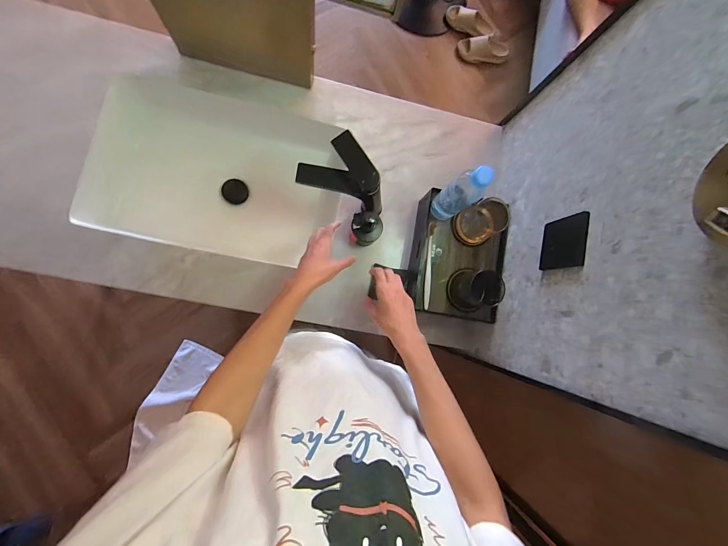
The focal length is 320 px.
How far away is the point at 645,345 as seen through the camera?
0.372m

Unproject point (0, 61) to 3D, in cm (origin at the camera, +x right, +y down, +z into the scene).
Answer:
(-77.5, -45.1, 69.2)

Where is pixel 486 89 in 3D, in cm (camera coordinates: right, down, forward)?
(67.4, -101.2, 179.0)

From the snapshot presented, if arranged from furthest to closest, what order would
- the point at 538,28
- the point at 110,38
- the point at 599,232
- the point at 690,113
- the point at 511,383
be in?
1. the point at 538,28
2. the point at 110,38
3. the point at 511,383
4. the point at 599,232
5. the point at 690,113

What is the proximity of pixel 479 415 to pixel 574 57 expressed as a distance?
0.720m

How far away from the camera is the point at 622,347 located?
0.399 m

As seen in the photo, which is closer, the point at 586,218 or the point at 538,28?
the point at 586,218

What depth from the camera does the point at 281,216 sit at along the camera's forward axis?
86.6 centimetres

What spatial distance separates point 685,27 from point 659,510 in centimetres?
67.3

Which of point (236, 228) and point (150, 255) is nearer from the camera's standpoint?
point (150, 255)

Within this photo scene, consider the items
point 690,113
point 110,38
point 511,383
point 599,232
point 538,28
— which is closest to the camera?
point 690,113

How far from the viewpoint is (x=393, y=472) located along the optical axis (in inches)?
12.83

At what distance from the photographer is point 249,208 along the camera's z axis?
0.862m

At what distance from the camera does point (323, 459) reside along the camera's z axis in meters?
0.327

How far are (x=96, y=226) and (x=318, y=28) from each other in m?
1.490

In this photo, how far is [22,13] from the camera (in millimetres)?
702

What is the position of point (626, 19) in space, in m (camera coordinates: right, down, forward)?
(0.409, -0.395, 0.507)

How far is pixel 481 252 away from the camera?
0.714 metres

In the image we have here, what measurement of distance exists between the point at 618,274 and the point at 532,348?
19.1 cm

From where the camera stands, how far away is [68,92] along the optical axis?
0.688 metres

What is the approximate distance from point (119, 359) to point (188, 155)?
1209 mm

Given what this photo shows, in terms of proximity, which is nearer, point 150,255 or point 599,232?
point 599,232

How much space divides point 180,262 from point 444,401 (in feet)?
1.953
